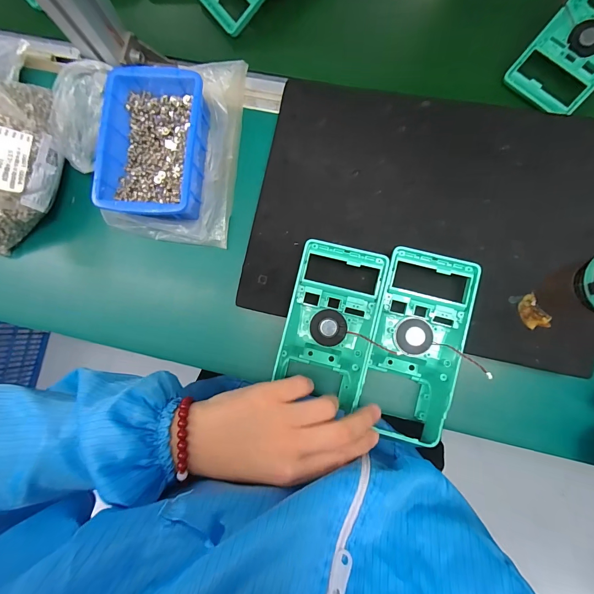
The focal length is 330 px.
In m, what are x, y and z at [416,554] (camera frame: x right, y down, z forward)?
(0.085, 0.182, 0.234)

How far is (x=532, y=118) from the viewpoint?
0.333 m

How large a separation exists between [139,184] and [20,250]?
0.575 ft

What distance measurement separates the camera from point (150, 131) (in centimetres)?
36.9

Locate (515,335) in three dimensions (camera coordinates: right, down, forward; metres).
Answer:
(0.203, 0.036, 0.307)

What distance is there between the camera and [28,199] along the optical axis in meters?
0.334

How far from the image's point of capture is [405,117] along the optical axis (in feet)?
1.086

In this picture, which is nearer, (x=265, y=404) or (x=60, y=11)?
(x=265, y=404)

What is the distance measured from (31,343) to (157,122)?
3.449ft

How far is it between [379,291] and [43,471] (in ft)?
0.987

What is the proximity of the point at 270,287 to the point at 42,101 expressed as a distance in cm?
32.6

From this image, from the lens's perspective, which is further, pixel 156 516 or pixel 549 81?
pixel 549 81

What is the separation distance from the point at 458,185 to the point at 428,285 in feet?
0.363

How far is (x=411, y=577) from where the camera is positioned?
22.0cm

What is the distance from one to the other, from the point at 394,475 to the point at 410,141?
306 millimetres

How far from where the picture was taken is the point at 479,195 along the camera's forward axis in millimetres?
326

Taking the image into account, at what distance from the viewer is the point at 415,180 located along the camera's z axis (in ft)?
1.078

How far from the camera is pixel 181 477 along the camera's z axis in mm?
253

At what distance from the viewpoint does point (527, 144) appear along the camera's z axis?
0.327 metres

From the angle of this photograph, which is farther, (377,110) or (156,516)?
(377,110)

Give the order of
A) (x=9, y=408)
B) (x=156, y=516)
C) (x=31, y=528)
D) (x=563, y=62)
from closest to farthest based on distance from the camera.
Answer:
(x=156, y=516), (x=31, y=528), (x=9, y=408), (x=563, y=62)

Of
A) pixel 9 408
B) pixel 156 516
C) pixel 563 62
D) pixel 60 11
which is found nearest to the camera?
pixel 156 516

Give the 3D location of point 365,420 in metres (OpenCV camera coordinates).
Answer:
(0.055, 0.100, 0.268)
